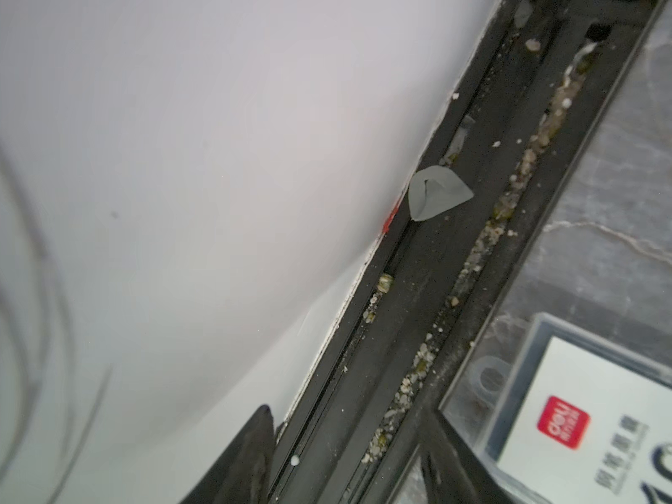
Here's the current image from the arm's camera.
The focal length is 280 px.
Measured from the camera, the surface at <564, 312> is 9.8 cm away.
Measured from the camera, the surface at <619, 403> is 8.3 cm away.
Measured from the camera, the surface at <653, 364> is 8.2 cm away.
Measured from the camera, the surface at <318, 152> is 9.0 cm away.
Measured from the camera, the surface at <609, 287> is 9.4 cm away.
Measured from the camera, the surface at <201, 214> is 6.6 cm away.
